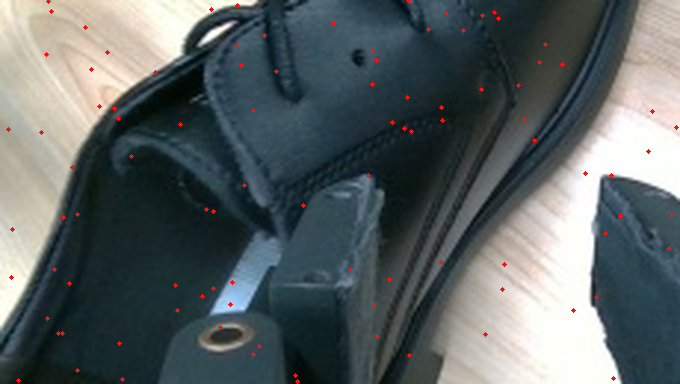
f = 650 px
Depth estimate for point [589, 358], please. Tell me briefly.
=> Point [589, 358] sits about 174 mm away.
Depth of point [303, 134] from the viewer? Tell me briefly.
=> Looks like 139 mm.
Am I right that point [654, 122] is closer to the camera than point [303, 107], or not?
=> no
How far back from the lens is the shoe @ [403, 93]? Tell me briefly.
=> Estimated at 148 mm.
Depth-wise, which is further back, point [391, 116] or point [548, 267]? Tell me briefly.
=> My answer is point [548, 267].
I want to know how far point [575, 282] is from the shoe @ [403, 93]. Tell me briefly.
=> Best guess: 82 mm.
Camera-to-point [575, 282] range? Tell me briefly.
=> That's 184 mm.
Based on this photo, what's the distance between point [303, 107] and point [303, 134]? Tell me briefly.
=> Around 6 mm.
